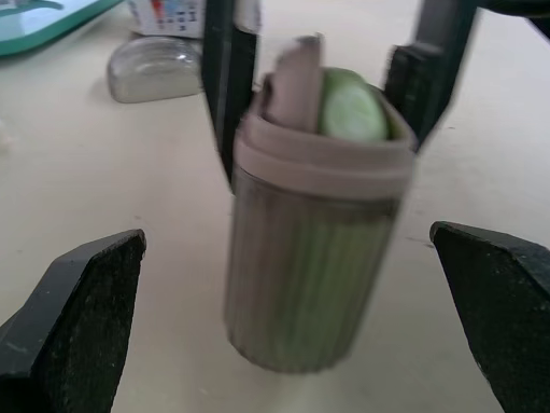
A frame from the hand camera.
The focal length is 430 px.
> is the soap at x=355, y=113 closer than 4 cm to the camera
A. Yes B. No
B.
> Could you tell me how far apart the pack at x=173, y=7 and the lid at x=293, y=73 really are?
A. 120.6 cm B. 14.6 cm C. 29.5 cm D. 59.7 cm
C.
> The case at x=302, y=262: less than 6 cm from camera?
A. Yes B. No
B.
